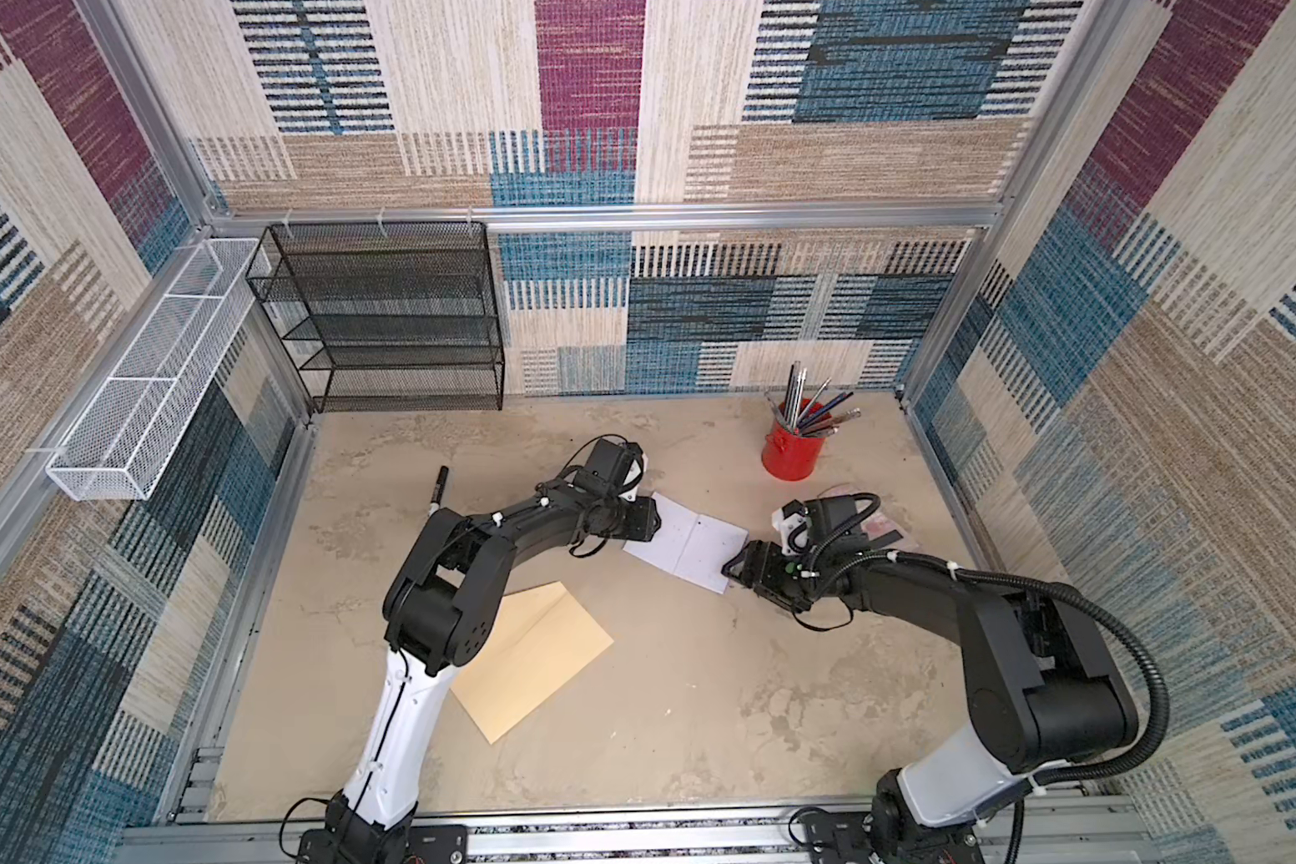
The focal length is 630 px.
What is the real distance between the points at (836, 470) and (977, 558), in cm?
26.3
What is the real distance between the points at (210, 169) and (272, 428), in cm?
44.4
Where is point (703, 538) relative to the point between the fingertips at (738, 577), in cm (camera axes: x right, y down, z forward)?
-3.8, -5.0, 7.3
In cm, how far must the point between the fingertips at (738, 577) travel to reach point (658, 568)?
12.2
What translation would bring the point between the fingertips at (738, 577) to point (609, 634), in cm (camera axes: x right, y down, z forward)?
-19.6, 7.5, -3.9
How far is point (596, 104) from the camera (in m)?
0.84
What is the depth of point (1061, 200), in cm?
86.5
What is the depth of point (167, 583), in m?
0.86
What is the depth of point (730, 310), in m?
1.12
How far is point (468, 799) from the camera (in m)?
0.79
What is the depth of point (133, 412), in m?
0.74
